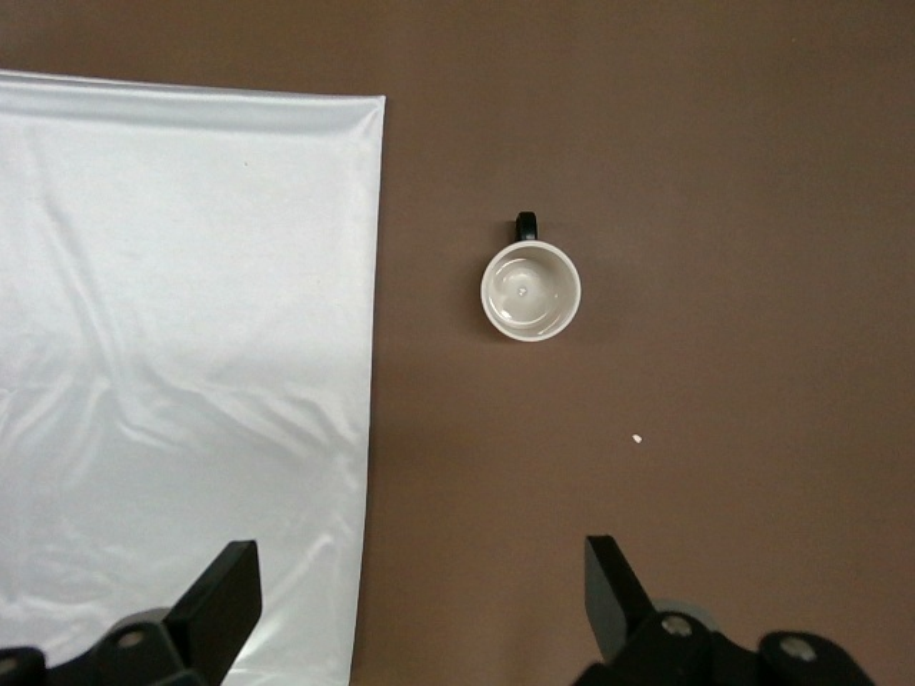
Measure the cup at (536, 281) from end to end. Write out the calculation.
Actual span ≈ 10.4 cm
Endpoints: (504, 334), (557, 247)
Span in pixels = √((557 - 504)² + (334 - 247)²) = 102 px
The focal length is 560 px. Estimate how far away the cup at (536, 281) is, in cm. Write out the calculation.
Depth = focal length · actual span / span in pixels = 560 · 10.4 / 102 = 57.1 cm
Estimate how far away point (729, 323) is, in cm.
60.4
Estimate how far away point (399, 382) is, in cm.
61.8
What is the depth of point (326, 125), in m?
0.591
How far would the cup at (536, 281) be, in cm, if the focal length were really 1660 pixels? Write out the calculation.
Depth = focal length · actual span / span in pixels = 1660 · 10.4 / 102 = 169.3 cm
